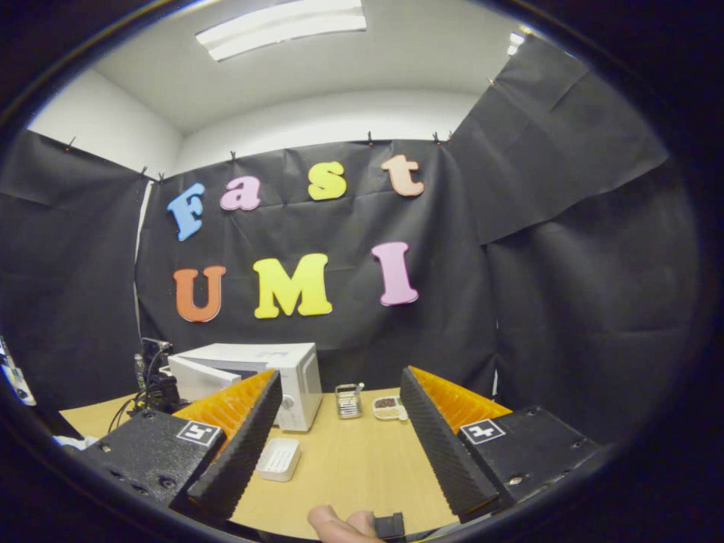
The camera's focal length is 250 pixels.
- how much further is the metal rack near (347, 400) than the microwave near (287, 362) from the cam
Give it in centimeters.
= 10.3
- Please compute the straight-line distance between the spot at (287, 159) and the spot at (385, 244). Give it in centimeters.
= 76.0
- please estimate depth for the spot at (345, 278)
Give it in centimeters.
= 103.3
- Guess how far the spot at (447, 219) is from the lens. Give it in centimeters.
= 105.5
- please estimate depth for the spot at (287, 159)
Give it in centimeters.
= 115.5
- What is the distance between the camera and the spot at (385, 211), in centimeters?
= 108.2
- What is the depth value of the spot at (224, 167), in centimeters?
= 112.0
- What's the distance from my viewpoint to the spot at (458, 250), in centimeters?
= 101.7
